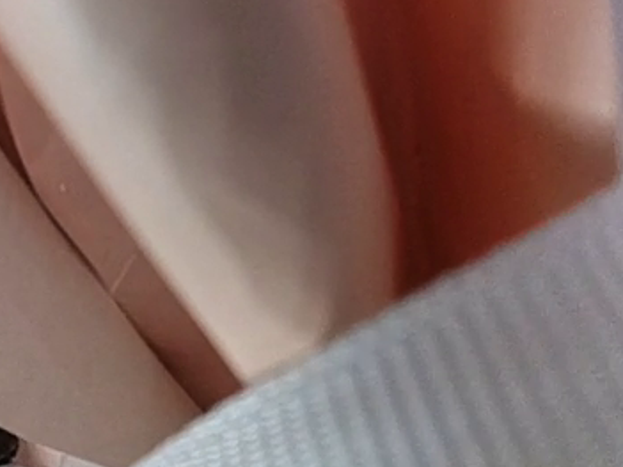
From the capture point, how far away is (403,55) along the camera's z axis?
0.07 metres

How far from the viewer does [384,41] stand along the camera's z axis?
0.07 metres

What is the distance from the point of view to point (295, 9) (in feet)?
0.20

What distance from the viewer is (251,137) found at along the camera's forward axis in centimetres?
6.7

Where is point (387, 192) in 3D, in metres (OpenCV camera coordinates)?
(0.010, -0.005, 0.076)

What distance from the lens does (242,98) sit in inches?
2.54

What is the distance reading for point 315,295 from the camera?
0.07 meters

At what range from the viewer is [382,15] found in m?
0.07

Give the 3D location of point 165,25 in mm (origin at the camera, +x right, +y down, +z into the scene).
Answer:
(-15, -22, 60)

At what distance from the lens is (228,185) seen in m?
0.07

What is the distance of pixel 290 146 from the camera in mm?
68

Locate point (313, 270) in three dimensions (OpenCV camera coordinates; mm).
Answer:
(0, 5, 74)
